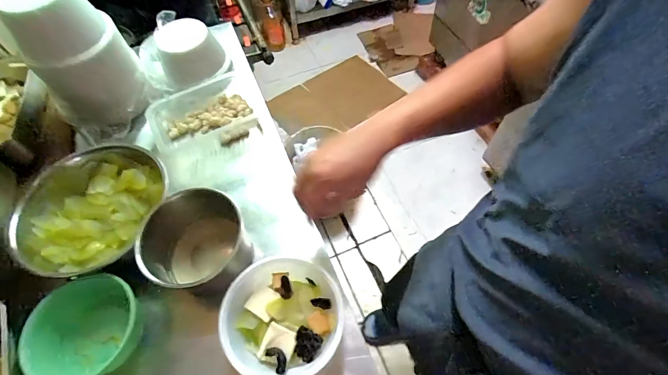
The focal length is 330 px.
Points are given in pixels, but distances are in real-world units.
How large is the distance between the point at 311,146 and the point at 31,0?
3.029 feet

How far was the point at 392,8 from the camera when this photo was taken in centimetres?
230.0

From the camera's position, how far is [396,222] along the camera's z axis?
5.001ft

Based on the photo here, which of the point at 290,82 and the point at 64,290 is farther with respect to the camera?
the point at 290,82

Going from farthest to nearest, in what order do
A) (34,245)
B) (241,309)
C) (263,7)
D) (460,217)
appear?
(263,7)
(460,217)
(34,245)
(241,309)

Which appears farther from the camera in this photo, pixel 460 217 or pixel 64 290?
pixel 460 217

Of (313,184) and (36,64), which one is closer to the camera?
(313,184)

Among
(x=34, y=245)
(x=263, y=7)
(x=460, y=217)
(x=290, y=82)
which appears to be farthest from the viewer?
(x=290, y=82)

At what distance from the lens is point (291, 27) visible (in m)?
2.12

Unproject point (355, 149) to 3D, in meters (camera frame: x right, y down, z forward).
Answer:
(0.026, -0.047, 0.410)

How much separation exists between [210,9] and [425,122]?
1074 mm

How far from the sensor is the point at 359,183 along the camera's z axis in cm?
42.1

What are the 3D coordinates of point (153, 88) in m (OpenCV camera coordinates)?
(-0.394, -0.217, 0.732)

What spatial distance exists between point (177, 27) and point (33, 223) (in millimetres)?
482

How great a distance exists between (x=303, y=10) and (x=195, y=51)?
1674 millimetres

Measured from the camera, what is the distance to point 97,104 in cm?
67.7

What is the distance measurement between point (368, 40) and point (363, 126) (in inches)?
83.06

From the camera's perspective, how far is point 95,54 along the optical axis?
60.2cm

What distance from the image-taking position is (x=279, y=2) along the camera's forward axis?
2.02m

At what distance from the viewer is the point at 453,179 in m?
1.64

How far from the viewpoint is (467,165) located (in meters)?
1.62

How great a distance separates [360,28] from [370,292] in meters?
1.77

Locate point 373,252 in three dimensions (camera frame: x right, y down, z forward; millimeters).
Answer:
(177, 288, 1488)
